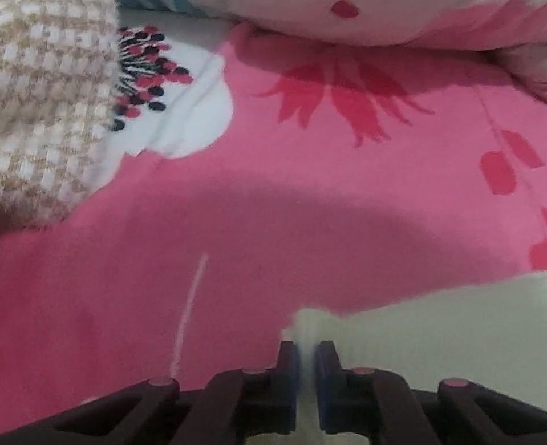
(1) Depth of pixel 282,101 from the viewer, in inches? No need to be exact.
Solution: 11 inches
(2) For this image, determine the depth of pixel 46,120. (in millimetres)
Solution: 182 millimetres
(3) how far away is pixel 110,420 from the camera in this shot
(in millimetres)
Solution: 80 millimetres
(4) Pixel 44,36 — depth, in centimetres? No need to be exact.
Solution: 16 centimetres
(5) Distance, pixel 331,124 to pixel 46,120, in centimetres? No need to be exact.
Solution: 18 centimetres
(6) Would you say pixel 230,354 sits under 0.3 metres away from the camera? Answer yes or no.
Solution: yes
